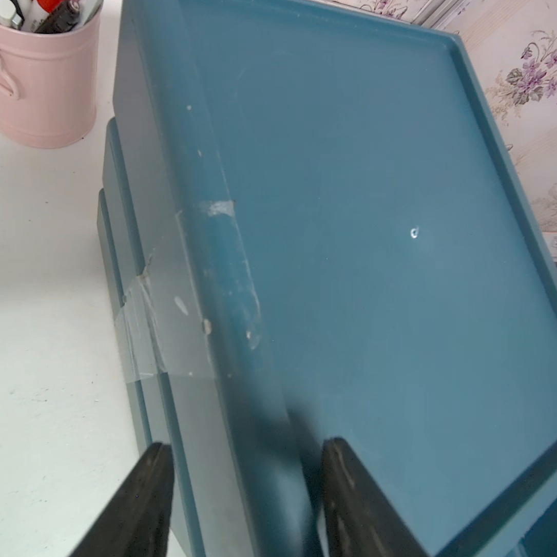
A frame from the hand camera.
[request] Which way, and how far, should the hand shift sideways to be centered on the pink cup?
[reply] Centering the tool tip on the pink cup calls for a sideways translation of 14.3 cm to the left.
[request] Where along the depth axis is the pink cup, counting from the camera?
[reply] From the lens, the pink cup is about 22.9 cm away.
